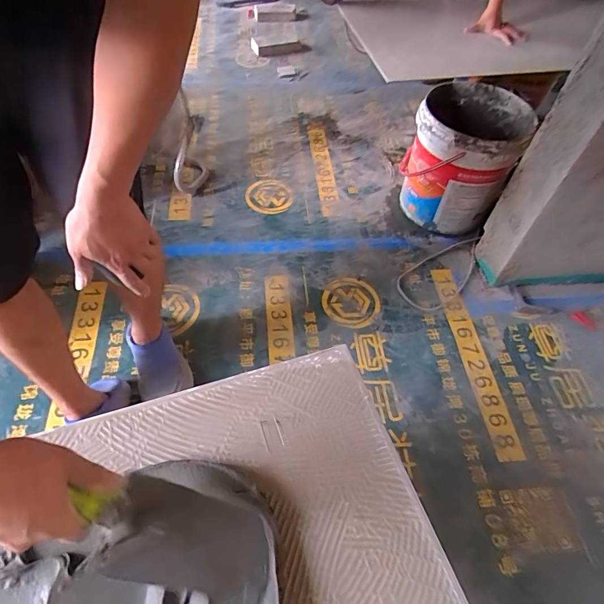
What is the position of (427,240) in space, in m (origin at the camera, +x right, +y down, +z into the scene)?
(0.388, -0.191, 1.274)

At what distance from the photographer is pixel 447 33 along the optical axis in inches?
54.93

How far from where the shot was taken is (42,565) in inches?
17.55

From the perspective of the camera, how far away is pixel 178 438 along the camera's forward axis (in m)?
0.552

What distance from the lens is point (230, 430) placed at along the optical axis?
56.5 centimetres

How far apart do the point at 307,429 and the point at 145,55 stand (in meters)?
0.475

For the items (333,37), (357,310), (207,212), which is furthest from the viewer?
(333,37)

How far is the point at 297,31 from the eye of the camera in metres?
2.015

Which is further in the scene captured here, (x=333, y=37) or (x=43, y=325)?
(x=333, y=37)

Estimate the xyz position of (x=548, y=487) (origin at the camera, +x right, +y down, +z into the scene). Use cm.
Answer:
(53.4, 40.2, 89.4)

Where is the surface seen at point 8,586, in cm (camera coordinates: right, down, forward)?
(-30.7, 29.8, 43.3)

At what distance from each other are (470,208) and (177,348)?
0.907 m

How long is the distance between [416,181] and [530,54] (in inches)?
21.18

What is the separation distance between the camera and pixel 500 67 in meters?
1.254

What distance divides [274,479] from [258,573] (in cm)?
10.6

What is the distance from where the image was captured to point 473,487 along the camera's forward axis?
0.875 m

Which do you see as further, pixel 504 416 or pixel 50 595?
pixel 504 416

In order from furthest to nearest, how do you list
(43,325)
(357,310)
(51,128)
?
1. (357,310)
2. (43,325)
3. (51,128)

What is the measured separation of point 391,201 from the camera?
1.416 metres

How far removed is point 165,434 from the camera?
1.816 ft

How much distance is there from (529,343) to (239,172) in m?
1.054

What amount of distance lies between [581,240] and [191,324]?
101.5 centimetres

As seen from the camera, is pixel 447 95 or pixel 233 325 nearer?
pixel 233 325
